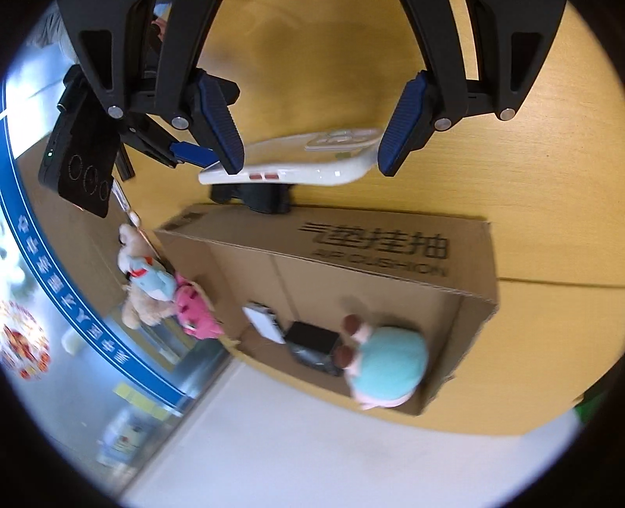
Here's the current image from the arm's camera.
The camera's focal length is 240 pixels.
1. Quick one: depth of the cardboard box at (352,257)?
155 millimeters
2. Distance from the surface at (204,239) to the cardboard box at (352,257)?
155 millimeters
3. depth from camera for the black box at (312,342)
366 millimeters
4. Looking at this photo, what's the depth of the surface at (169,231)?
282 millimeters
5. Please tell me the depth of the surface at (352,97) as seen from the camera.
165 millimeters
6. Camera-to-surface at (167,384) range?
794 millimeters
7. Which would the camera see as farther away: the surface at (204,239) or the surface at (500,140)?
the surface at (204,239)
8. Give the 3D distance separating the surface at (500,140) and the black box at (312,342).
369 millimeters
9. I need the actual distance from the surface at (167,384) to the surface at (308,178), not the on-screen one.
1156 millimeters
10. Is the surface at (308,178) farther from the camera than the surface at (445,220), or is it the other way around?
the surface at (445,220)
